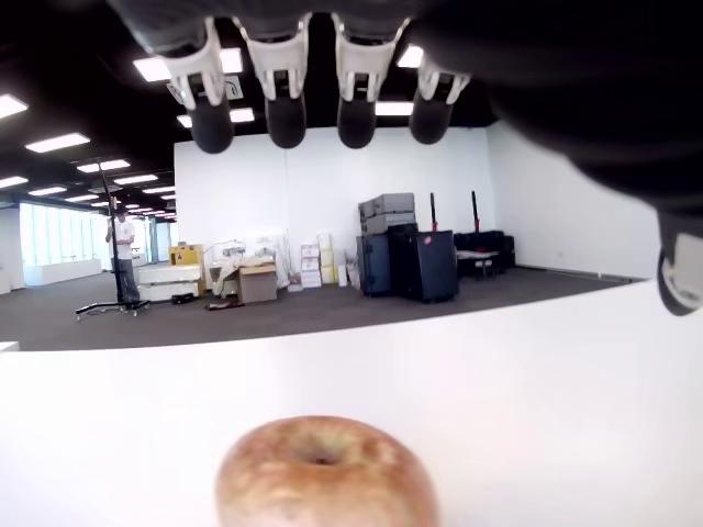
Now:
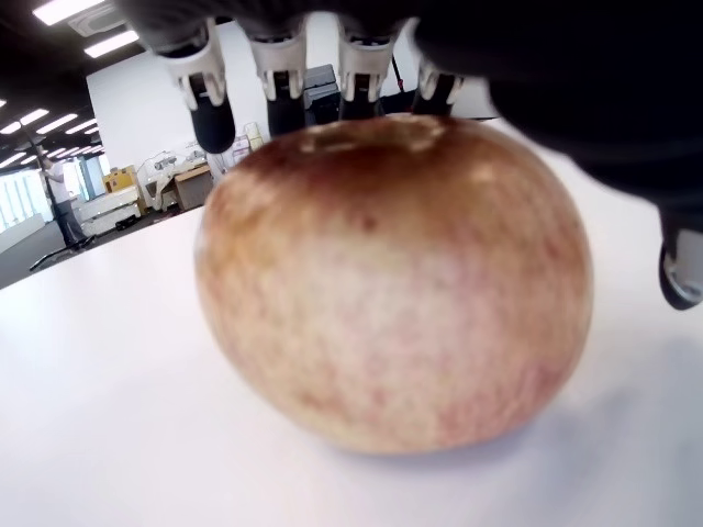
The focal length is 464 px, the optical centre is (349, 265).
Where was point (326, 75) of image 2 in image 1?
[406, 203]
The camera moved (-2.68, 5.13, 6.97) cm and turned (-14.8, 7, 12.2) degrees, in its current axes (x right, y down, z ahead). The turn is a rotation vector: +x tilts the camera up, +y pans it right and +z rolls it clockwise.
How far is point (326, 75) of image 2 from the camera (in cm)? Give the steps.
Match in image 1: (406, 203)
Lens distortion: too large to triangulate
Depth: about 494.7 cm
